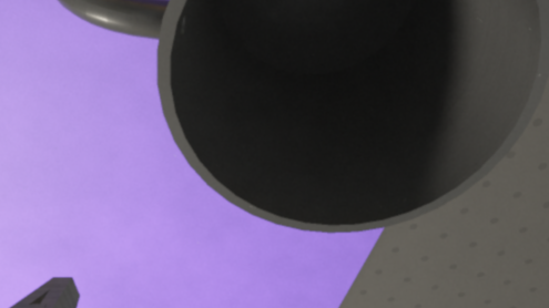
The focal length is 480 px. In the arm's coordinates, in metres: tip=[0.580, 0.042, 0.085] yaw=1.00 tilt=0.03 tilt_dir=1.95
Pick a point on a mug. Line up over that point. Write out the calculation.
Mug: at (336, 41)
Going straight down, the gripper lands at: (296, 41)
Offset right in the picture ~ 0.017 m
Offset up in the picture ~ -0.001 m
Picture right, in the arm's axes = (cos(yaw), sin(yaw)) = (cos(1.00), sin(1.00)) = (0.540, 0.841)
Picture up, in the arm's axes = (-sin(yaw), cos(yaw)) = (-0.841, 0.540)
Move = offset right * picture right + offset up * picture up = 0.017 * (0.540, 0.841) + (-0.001) * (-0.841, 0.540) = (0.010, 0.014) m
New position = tip + move = (0.580, 0.042) + (0.010, 0.014) = (0.590, 0.056) m
Distance to move = sqrt(0.010**2 + 0.014**2) = 0.017 m
Lined up already (within 0.02 m)? 0.017 < 0.02, so yes
